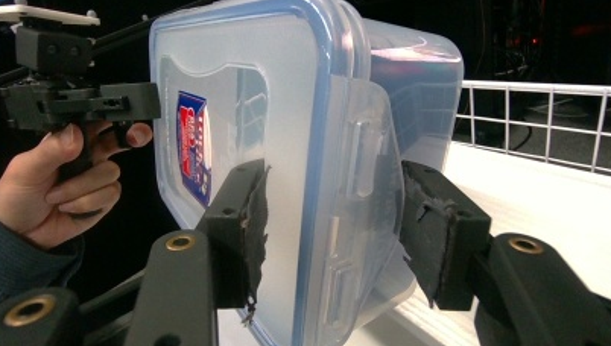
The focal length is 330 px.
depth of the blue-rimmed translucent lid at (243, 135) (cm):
13.8
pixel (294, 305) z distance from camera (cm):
9.4
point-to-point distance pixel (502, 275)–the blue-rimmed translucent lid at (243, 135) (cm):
10.4
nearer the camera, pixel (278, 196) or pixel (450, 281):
pixel (450, 281)
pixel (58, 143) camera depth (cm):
22.2
